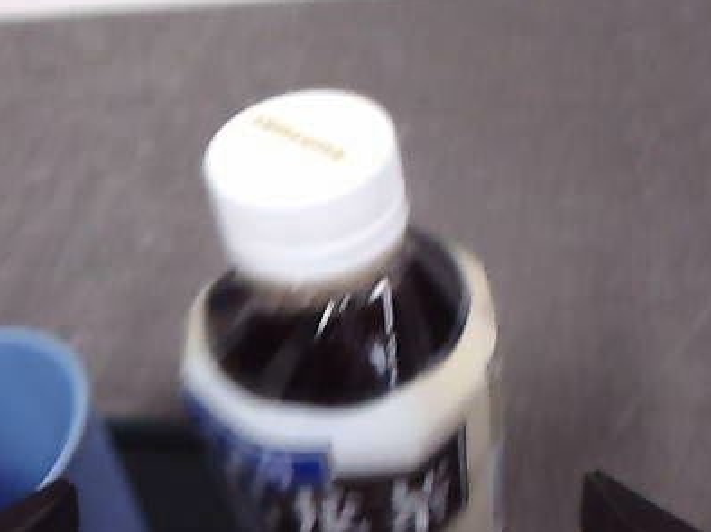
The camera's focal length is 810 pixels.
1. Is the bottle within 3 cm of the line the gripper points along? (Y/N)
Y
2. Vertically in the image, from the white cap at 304,166 to the bottle: up or down?
down
